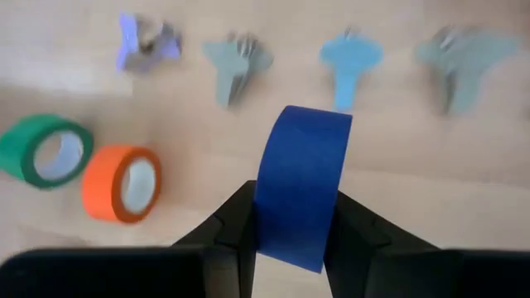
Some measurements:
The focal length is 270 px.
the orange roll at pixel <120, 187> or the blue tape roll at pixel <302, 161> farther away:
the orange roll
viewer distance to the green roll at pixel <22, 139>:
0.202 meters
physical length of the blue tape roll at pixel <302, 161>:
0.052 meters
